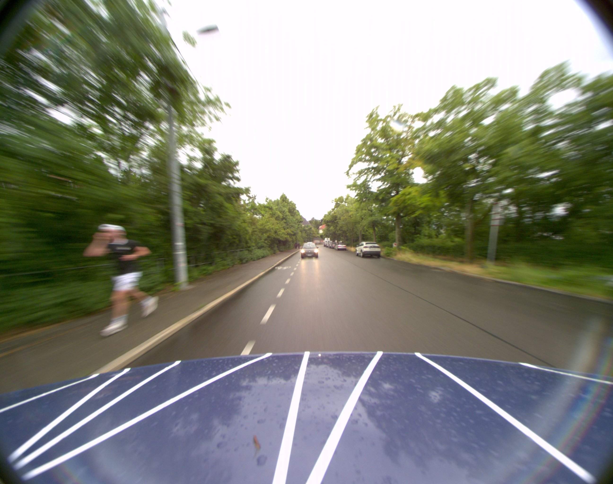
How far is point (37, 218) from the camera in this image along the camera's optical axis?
3.59 m

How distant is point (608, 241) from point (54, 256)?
18.2 m

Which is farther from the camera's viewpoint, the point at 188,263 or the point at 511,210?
the point at 511,210

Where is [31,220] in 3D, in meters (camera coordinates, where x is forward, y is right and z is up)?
(3.98, -5.11, 0.45)

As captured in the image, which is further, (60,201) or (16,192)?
(60,201)

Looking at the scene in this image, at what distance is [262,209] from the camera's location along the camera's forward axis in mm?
28840

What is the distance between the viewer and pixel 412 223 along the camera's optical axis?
85.1 feet

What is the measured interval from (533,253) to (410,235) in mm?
14630

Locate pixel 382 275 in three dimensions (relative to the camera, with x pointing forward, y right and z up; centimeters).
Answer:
(1033, 359, -148)

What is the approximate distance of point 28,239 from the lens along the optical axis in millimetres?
3896

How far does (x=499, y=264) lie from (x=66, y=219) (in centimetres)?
1830

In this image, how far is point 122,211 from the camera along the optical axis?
554 centimetres

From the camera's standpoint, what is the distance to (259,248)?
20.9 meters

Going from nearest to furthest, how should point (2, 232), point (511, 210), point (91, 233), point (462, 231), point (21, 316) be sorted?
point (2, 232) → point (21, 316) → point (91, 233) → point (511, 210) → point (462, 231)

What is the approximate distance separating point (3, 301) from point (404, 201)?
707 inches

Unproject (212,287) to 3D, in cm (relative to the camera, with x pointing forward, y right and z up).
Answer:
(826, -366, -165)

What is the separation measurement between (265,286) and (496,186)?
968cm

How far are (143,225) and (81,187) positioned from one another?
1.86m

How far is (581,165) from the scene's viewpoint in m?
8.33

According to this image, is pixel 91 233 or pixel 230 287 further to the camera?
pixel 230 287

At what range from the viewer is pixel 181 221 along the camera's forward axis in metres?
7.89

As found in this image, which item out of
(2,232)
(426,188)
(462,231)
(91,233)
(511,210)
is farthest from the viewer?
(462,231)

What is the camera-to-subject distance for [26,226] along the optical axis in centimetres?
380
